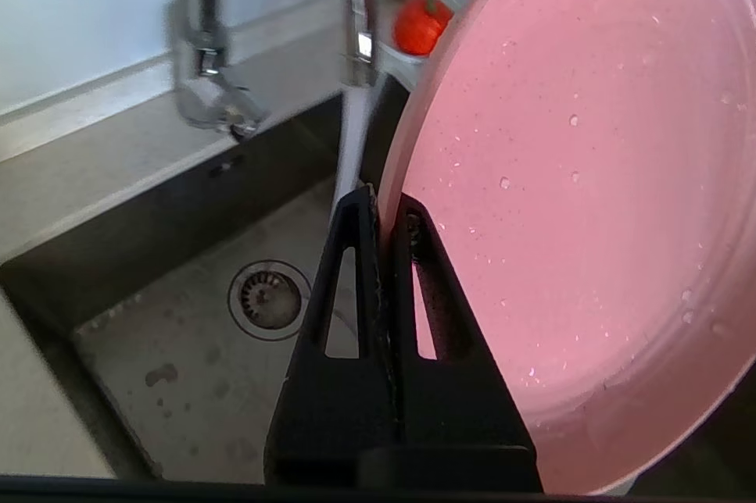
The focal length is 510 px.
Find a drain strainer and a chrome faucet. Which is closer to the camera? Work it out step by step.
Drain strainer: pixel (270, 287), depth: about 71.9 cm
Chrome faucet: pixel (217, 103), depth: about 48.5 cm
Compare the depths: 48.5 < 71.9
Closer to the camera: chrome faucet
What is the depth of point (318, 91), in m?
0.629
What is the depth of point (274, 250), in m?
0.747
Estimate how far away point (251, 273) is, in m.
0.723
